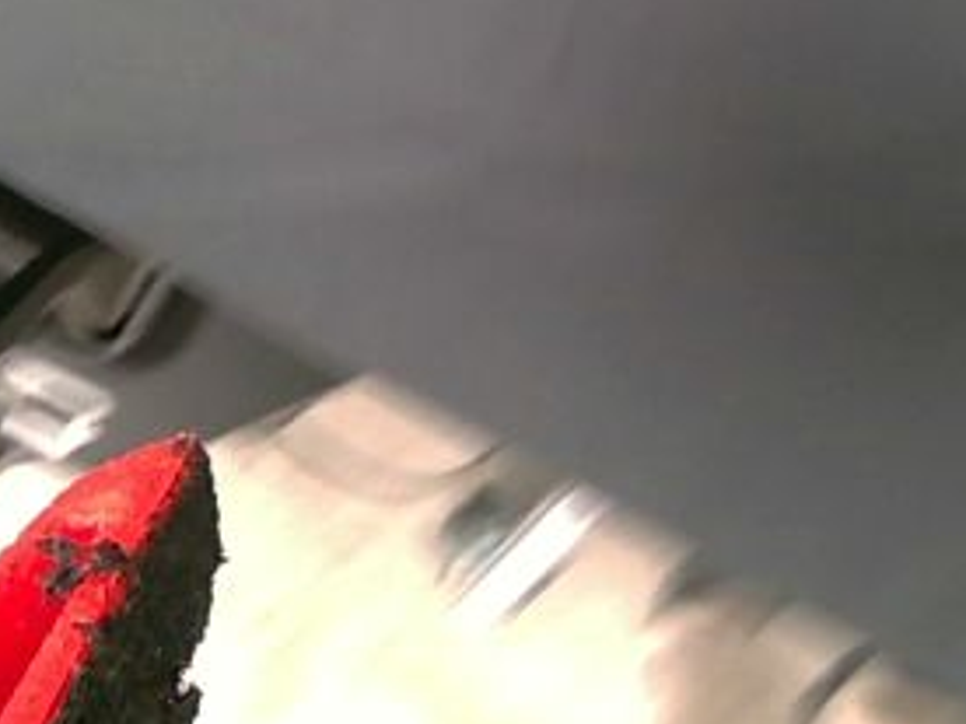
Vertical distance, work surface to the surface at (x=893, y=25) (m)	0.000
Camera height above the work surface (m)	0.238
